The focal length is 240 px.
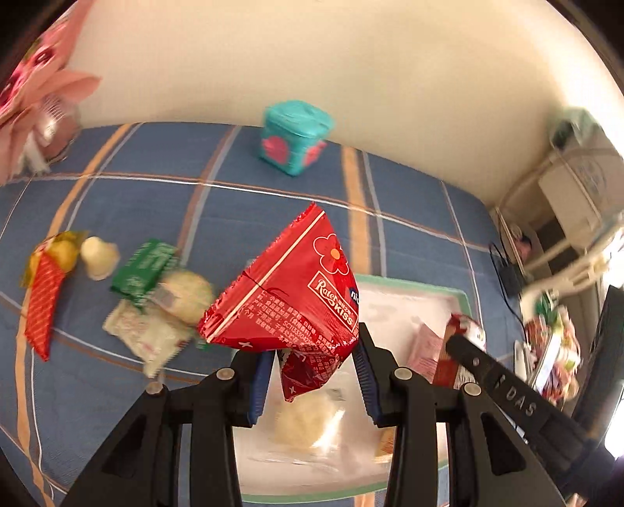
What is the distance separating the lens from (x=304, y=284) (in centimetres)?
8.9

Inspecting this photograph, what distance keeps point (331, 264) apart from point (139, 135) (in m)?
0.427

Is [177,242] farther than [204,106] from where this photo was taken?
No

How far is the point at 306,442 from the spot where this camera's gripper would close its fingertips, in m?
0.100

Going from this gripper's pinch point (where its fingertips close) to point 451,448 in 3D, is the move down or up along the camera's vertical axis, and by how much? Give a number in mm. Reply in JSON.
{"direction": "down", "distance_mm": 24}

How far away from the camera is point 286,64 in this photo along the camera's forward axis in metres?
0.288

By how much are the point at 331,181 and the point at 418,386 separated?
323 millimetres

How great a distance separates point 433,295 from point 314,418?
0.225 meters

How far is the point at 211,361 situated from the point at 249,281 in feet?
0.524

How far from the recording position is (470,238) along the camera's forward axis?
40.0 centimetres

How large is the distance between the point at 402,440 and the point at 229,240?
248 millimetres

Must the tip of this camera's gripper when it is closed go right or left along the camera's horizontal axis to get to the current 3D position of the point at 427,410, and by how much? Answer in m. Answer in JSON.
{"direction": "right", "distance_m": 0.035}

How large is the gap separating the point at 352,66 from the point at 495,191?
1.641 ft

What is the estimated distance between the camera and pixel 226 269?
0.241 metres

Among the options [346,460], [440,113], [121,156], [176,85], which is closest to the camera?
[346,460]

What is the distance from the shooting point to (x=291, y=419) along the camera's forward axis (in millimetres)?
158

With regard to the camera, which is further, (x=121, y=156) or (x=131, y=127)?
(x=131, y=127)

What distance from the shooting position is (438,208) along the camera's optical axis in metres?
0.404

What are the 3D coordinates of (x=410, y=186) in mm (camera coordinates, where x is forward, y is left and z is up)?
(402, -186, 152)

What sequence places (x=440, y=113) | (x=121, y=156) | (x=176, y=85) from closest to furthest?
1. (x=121, y=156)
2. (x=176, y=85)
3. (x=440, y=113)

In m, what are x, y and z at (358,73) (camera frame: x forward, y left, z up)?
(0.298, -0.079, 0.328)

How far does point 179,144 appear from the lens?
0.298 m

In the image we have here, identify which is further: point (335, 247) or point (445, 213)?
point (445, 213)

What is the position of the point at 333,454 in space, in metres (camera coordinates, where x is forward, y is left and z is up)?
(0.187, -0.022, -0.187)

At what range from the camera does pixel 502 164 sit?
417 millimetres

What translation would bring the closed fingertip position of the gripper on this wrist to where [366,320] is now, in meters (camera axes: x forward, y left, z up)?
(0.130, -0.062, -0.024)

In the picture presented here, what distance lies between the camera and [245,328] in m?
0.075
